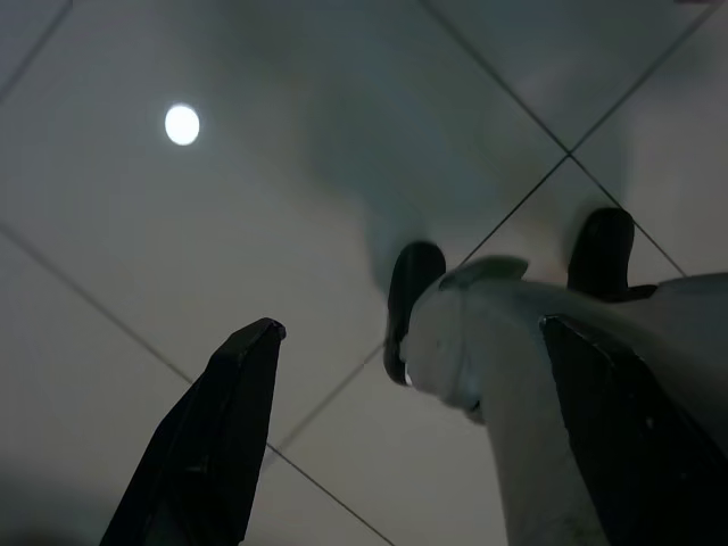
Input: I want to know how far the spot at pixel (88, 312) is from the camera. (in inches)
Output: Approximately 25.1 in
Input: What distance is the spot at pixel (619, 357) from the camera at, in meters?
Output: Approximately 0.084 m
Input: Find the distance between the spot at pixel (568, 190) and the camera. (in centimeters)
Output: Approximately 63.3 cm
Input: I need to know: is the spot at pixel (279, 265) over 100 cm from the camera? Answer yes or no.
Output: No
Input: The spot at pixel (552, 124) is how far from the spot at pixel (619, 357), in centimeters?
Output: Approximately 59.7 cm
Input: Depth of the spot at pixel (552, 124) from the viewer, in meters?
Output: Approximately 0.608 m
